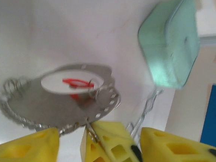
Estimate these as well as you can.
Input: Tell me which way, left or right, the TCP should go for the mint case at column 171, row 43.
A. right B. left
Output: A
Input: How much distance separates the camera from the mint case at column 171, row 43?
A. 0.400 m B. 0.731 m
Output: A
